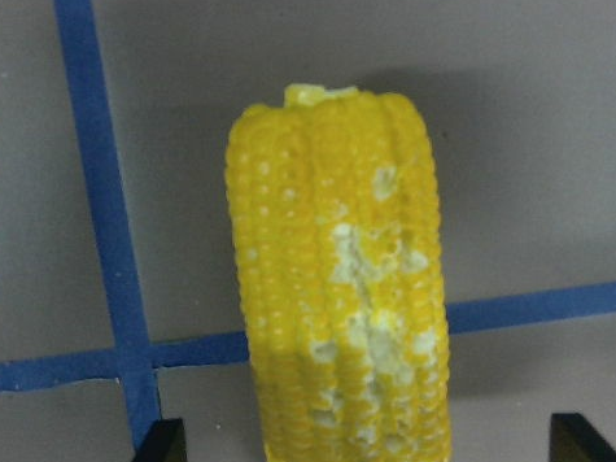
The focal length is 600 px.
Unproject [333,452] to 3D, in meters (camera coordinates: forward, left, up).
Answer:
(0.145, -0.006, -0.053)

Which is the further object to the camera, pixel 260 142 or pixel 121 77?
pixel 121 77

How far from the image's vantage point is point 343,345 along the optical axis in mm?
139

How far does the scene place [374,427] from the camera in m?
0.143

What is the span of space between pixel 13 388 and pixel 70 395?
17mm

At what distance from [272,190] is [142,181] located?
2.21 inches

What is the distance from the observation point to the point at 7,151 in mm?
171

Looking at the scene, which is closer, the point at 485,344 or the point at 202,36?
the point at 202,36

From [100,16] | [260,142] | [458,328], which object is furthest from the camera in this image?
[458,328]

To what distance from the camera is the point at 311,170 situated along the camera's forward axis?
13.3 cm

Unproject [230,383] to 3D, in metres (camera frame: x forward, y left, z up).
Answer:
(0.186, 0.024, -0.047)

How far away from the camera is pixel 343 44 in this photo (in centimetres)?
16.9

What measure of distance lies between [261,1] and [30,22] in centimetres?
6.4

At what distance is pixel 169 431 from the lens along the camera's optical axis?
0.139 m

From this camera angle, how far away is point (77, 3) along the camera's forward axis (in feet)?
0.538

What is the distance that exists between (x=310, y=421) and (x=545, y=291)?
8.7 cm

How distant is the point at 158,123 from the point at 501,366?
0.417ft

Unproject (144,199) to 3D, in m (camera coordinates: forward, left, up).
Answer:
(0.175, 0.047, 0.009)

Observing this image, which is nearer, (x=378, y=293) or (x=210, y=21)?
(x=378, y=293)

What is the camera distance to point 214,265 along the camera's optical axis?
179 mm

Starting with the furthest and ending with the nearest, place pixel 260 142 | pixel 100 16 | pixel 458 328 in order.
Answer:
pixel 458 328 → pixel 100 16 → pixel 260 142

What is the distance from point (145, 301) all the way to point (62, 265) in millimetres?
26

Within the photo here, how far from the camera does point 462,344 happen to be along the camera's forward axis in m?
0.187
